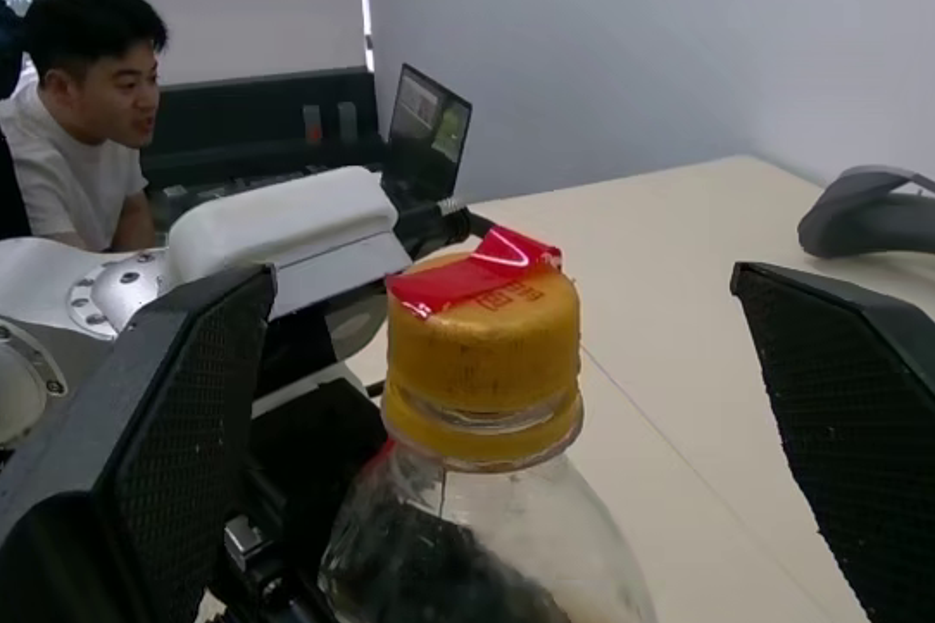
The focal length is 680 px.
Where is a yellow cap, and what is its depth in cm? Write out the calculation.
Location: (482, 356)
Edge pixels: (389, 350), (578, 350)
Size in the image = 578 - 389 = 189 px
Physical size ≈ 2.7 cm
Depth = focal length * physical size / size in the image = 680 * 2.7 / 189 = 9.7 cm
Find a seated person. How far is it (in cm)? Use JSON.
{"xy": [73, 137], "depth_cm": 98.4}
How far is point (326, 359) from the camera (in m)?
0.168
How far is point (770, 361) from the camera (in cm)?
9.3
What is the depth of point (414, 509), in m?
0.111
